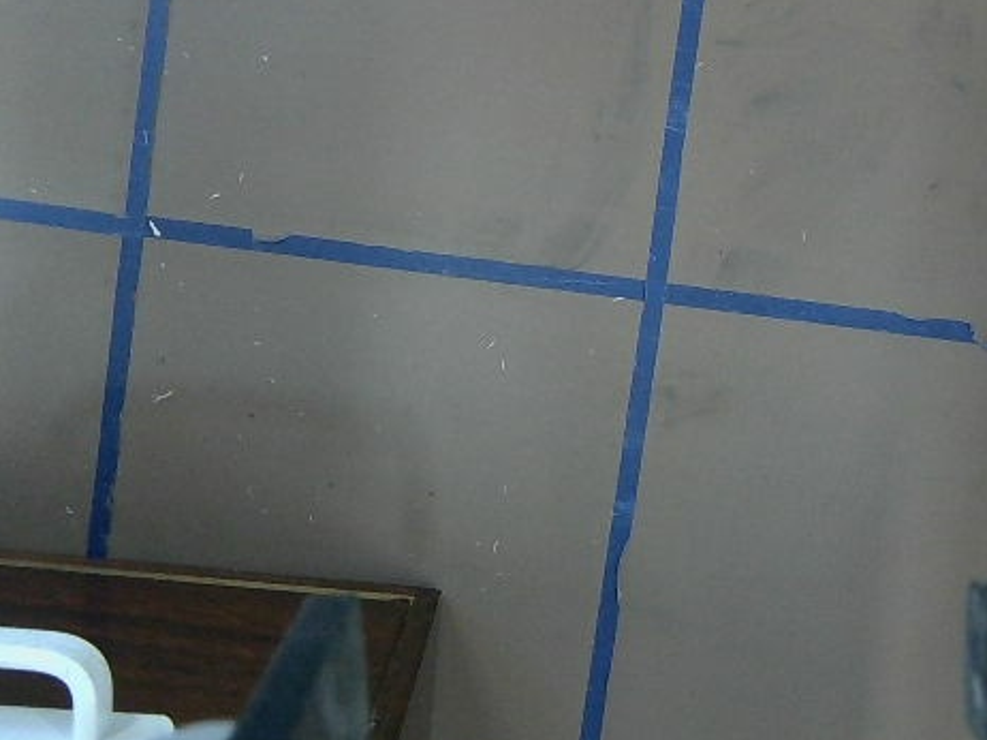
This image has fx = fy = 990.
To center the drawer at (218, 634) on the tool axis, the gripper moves 0.164 metres to the left and 0.126 metres down.
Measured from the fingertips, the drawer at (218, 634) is 0.313 metres away.
